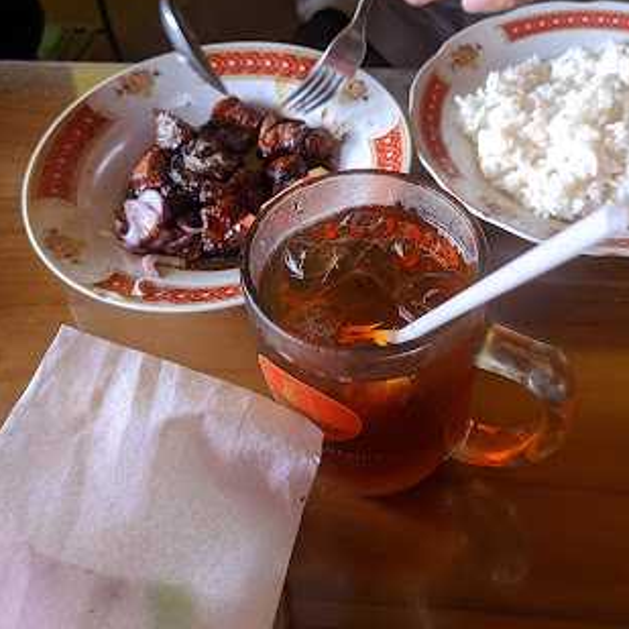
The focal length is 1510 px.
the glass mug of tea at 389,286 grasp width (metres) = 0.10
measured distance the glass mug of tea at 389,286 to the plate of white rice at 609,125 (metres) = 0.20
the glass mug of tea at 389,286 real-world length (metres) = 0.14
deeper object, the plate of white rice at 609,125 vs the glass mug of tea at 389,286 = plate of white rice
